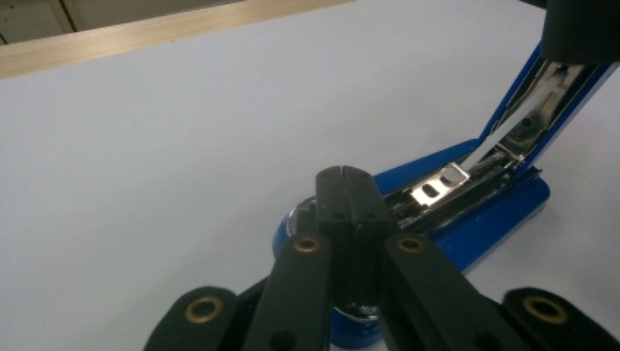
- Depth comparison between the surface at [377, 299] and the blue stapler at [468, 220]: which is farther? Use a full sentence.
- Of the two, the surface at [377, 299] and the blue stapler at [468, 220], the farther is the blue stapler at [468, 220].
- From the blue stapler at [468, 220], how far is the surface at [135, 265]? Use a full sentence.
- The straight-line distance between the blue stapler at [468, 220] and the surface at [135, 265] is 13.2 cm.
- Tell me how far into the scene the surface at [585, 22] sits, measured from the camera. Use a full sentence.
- The distance between the camera and the surface at [585, 22] comes out to 8.7 cm.
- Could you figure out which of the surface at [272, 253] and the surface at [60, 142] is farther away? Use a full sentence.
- Between the surface at [272, 253] and the surface at [60, 142], the greater distance from the camera belongs to the surface at [60, 142].
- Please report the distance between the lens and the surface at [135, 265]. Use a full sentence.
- The surface at [135, 265] appears at a camera distance of 12.2 cm.
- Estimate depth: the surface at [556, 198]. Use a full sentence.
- Looking through the camera, the surface at [556, 198] is about 16.6 cm away.
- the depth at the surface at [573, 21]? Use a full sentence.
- Looking through the camera, the surface at [573, 21] is about 8.9 cm away.
